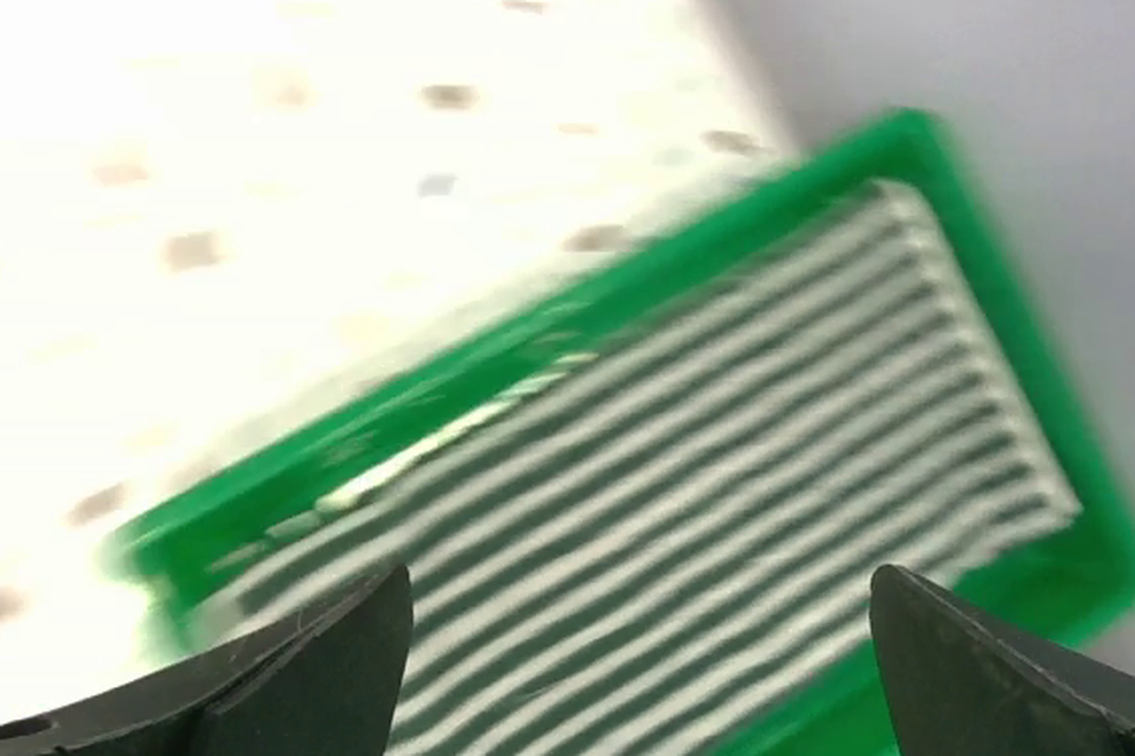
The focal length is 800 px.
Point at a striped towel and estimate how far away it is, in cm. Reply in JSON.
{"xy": [642, 543], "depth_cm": 35.8}
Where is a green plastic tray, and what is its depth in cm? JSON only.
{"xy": [813, 754], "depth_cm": 35.7}
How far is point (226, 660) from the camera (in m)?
0.10
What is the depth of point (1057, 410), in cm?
35.6
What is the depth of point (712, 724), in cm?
36.4
